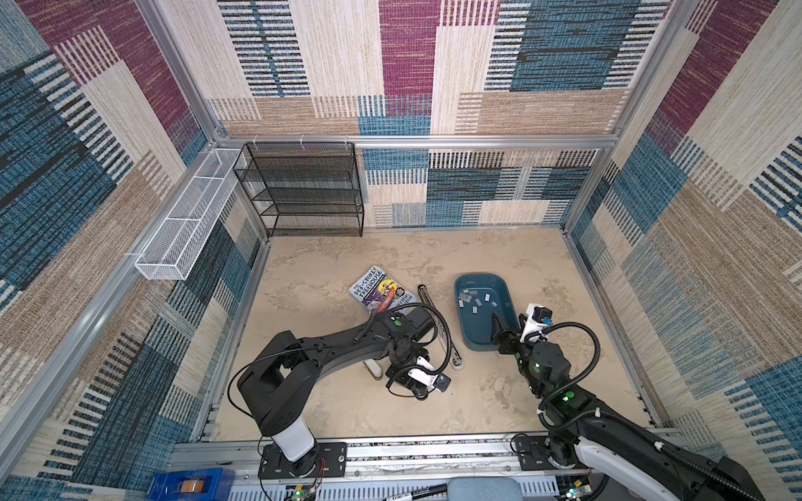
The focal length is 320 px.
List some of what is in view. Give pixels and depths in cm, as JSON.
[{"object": "teal plastic tray", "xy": [480, 296], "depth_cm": 102.9}, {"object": "black wire mesh shelf", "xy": [298, 186], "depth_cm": 112.3}, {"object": "white wire mesh basket", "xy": [167, 256], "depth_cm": 70.6}, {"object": "staple strips in tray", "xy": [465, 297], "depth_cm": 102.8}]
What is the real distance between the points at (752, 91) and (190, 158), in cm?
126.4
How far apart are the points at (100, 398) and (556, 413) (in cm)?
86.4
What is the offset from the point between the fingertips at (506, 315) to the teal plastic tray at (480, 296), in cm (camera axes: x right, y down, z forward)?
-2.1, -2.6, 20.5
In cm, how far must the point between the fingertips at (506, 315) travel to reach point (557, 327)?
16.2
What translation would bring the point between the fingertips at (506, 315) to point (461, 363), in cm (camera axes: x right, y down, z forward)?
-10.7, 14.6, 6.4
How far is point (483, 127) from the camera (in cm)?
96.1
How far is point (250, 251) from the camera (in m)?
1.181
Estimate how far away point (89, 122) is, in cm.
57.6
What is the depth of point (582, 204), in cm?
116.9
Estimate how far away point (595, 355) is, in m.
0.612
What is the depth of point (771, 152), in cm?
56.6
